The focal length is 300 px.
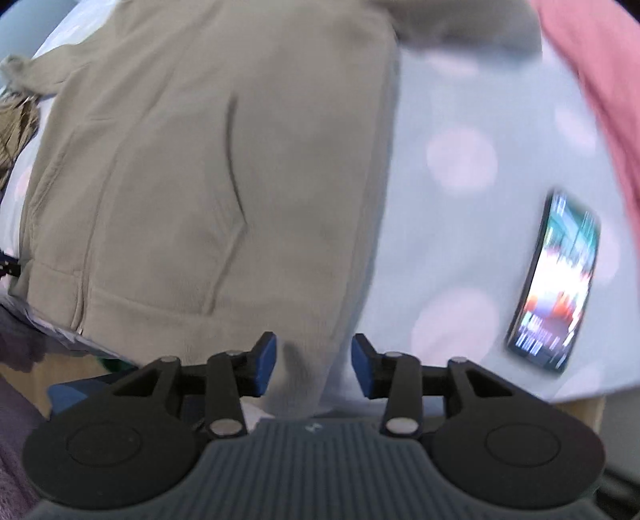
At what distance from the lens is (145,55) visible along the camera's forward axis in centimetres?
27.6

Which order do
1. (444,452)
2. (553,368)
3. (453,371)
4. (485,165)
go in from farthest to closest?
(485,165)
(553,368)
(453,371)
(444,452)

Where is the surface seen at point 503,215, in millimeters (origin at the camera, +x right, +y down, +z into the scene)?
(163, -50, 226)

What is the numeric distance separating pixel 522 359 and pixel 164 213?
0.33 meters

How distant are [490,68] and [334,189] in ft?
0.85

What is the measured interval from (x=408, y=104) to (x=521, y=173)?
129 mm

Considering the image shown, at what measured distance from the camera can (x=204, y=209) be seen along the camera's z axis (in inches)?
9.40

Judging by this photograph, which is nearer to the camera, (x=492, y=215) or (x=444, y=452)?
(x=444, y=452)

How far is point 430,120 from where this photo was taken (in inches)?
9.78

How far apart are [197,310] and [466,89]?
34.0 centimetres

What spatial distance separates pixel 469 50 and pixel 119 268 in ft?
1.48

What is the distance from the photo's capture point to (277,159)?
237 millimetres

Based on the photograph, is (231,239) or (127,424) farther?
(231,239)

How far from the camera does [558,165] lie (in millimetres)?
226

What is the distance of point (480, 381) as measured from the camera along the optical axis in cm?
7.8

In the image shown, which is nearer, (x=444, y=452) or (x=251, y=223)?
(x=444, y=452)

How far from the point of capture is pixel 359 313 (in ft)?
0.73

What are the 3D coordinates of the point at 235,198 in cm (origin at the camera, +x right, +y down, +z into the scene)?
(-6.8, -6.0, 23.8)

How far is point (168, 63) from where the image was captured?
27.6cm

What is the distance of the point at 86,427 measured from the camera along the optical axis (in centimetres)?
4.6

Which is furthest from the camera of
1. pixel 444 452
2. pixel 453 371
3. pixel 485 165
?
pixel 485 165

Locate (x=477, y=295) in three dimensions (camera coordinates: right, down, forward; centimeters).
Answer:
(12.6, 1.9, 21.5)

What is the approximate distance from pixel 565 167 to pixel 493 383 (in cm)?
29.6
